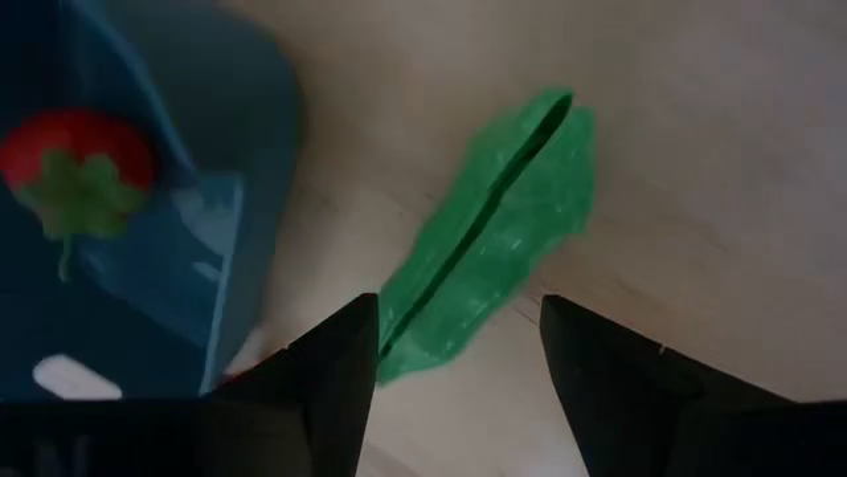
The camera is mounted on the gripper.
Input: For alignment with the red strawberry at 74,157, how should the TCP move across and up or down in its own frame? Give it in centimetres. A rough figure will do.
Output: left 11 centimetres / up 4 centimetres
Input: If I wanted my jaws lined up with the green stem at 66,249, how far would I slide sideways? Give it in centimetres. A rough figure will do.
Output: left 16 centimetres
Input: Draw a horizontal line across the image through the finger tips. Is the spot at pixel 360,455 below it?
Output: yes
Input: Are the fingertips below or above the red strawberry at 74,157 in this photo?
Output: below
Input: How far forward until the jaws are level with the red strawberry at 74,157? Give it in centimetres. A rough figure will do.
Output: approx. 3 centimetres
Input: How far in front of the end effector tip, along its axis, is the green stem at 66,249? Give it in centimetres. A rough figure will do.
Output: approx. 7 centimetres
